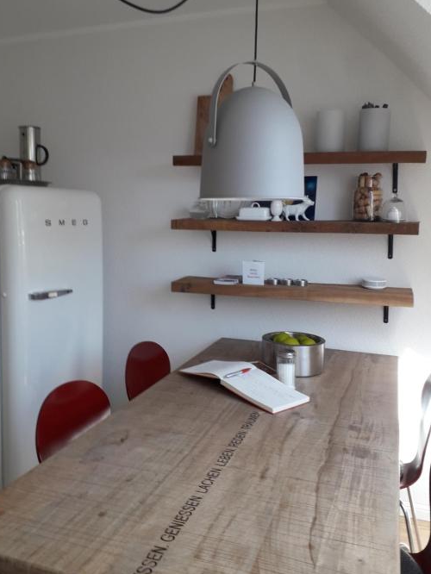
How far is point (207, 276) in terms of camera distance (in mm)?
2940

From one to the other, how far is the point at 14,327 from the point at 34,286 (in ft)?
0.71

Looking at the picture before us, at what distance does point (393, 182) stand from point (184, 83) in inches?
49.2

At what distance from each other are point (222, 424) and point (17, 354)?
1183 mm

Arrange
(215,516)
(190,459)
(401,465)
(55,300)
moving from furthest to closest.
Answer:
1. (55,300)
2. (401,465)
3. (190,459)
4. (215,516)

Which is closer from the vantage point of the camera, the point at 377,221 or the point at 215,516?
the point at 215,516

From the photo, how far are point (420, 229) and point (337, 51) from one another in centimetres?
97

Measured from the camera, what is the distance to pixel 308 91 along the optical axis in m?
2.64

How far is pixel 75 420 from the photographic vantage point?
1897 mm

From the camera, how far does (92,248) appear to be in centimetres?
292

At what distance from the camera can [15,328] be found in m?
2.43

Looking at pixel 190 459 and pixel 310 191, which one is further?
pixel 310 191

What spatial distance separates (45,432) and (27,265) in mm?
941

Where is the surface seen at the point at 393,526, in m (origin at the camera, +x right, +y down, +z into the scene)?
(0.40, 0.53, 1.18)

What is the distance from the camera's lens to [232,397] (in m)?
1.97

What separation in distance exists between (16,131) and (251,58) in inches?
60.8

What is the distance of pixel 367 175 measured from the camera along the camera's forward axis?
2.46 m

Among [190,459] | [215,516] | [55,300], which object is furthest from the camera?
[55,300]

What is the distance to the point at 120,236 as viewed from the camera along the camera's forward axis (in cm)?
311

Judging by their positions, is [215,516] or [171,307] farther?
[171,307]

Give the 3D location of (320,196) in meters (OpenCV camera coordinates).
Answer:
(0.54, -0.47, 2.68)

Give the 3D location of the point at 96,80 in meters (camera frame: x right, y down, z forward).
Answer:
(-0.69, -1.20, 3.05)

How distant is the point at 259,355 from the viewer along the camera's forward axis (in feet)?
8.18
